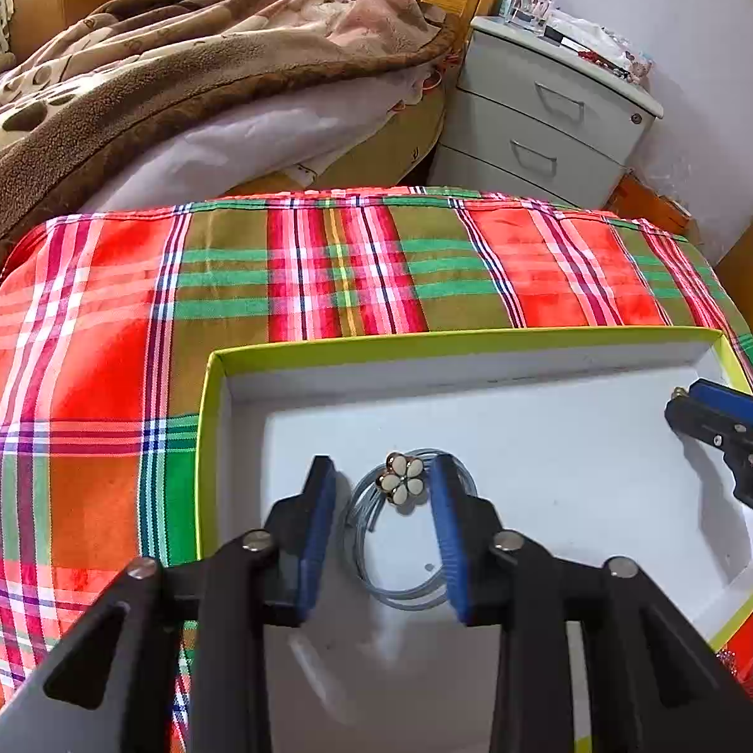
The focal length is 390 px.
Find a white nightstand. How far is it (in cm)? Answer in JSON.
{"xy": [538, 122], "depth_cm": 60.4}
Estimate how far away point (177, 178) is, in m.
0.274
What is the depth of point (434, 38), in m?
0.490
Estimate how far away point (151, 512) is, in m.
0.109
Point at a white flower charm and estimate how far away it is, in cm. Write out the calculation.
Location: (402, 480)
Edge pixels: (391, 503), (413, 457)
Apparent size = √((413 − 391)² + (503 − 457)²) = 51 px
Physical size ≈ 1.7 cm
Distance = focal length × physical size / apparent size = 390 × 1.7 / 51 = 13.0 cm
